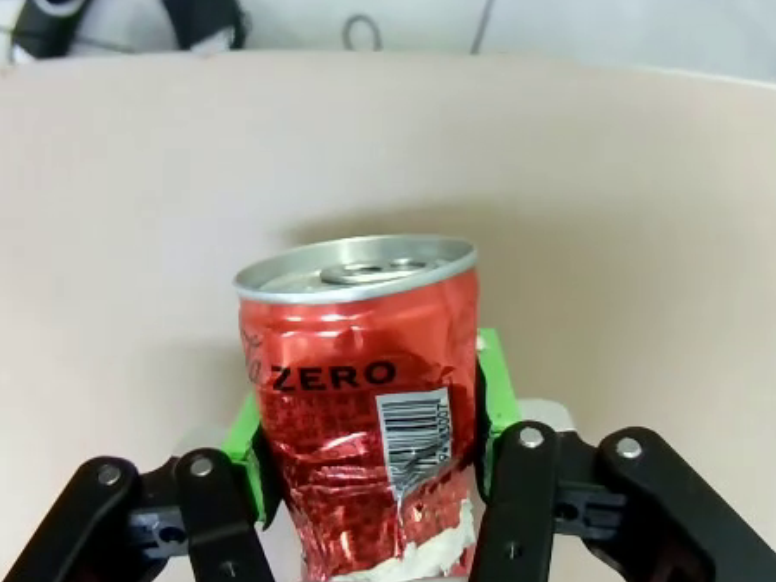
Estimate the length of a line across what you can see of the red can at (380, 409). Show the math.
Actual span ≈ 4.1 cm
Opposite edges: (262, 417), (474, 403)
Span in the image = √((474 − 262)² + (417 − 403)²) = 212 px
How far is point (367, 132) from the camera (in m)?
0.149
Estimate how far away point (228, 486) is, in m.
0.099
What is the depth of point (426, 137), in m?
0.149
